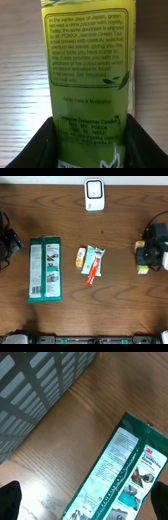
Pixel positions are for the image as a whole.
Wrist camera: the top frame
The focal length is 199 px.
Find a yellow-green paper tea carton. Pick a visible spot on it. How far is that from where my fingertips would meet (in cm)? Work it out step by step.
Where the fingertips would meet: pixel (85, 133), depth ~ 9.5 cm
Yellow-green paper tea carton: pixel (88, 43), depth ~ 7.5 cm
Forward = object depth - fingertip depth = 7.5 - 9.5 = -2.0 cm
Right of the fingertips ~ 0.1 cm
Down from the fingertips ~ -4.1 cm
Total distance = sqrt(forward**2 + right**2 + down**2) = sqrt((-2.0)**2 + 0.1**2 + (-4.1)**2) = 4.6 cm
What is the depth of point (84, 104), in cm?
7.7
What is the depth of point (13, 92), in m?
0.16
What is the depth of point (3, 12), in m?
0.15
